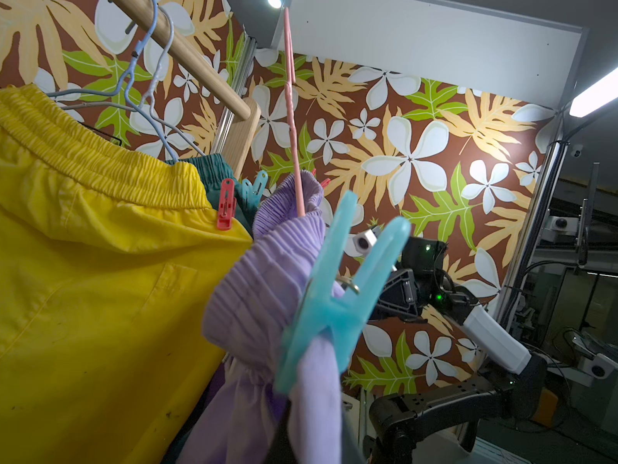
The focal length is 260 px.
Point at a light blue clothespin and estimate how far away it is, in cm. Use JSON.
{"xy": [250, 190], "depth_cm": 27.7}
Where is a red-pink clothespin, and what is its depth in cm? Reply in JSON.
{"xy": [227, 200], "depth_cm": 25.4}
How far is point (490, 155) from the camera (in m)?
0.774
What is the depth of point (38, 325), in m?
0.226
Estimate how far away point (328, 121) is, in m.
0.877
